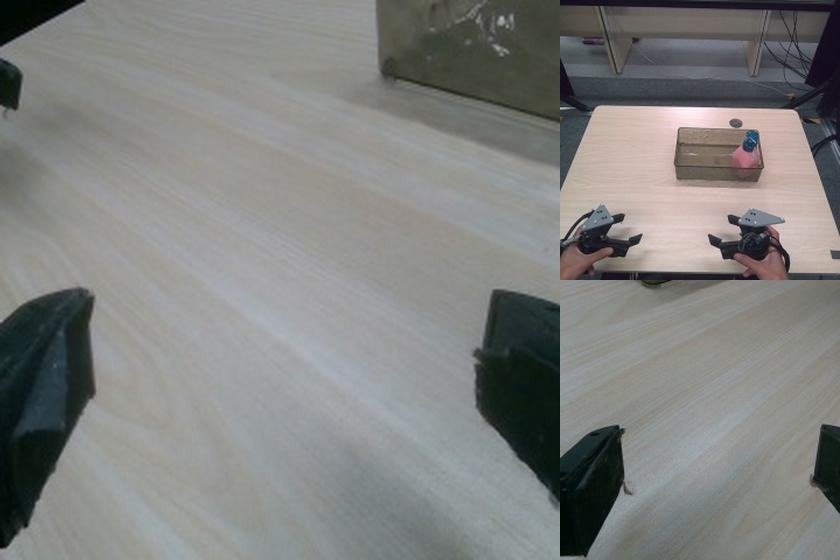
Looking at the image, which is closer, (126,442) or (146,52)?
(126,442)

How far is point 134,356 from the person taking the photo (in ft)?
0.613

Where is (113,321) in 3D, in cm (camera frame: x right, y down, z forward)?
(-6.7, 1.6, 20.0)

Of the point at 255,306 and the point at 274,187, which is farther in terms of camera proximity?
the point at 274,187

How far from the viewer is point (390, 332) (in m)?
0.175

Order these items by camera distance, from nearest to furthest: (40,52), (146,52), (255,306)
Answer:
(255,306) → (146,52) → (40,52)

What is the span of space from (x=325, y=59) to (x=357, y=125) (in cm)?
7.5

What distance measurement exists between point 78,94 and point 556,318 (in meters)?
0.344

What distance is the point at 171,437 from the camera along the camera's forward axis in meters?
0.162

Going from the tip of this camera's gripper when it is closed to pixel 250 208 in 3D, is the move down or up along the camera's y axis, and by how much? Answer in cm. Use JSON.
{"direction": "up", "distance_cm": 3.9}

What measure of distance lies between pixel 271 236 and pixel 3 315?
0.122 meters

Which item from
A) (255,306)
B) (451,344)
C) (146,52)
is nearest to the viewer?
(451,344)

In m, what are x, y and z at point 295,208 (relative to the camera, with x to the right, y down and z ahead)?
(0.006, -0.031, 0.224)

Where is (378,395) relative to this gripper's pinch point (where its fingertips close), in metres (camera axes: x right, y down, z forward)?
(0.031, 0.029, 0.048)

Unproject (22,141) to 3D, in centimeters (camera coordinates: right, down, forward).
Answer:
(-16.7, -9.0, 31.4)

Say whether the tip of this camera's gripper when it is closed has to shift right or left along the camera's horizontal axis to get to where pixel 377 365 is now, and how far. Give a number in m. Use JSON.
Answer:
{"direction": "right", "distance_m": 0.032}

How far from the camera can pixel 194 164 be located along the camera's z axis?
0.260 m

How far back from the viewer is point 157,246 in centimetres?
22.4

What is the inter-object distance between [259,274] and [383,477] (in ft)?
0.295

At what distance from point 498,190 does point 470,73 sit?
0.065 m

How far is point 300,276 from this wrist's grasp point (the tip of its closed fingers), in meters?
0.086

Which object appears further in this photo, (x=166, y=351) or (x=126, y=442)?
(x=166, y=351)

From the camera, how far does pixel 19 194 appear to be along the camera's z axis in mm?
273

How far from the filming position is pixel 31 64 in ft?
1.303

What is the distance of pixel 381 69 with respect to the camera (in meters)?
0.275

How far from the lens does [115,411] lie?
172 millimetres

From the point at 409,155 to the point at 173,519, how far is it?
0.178 m
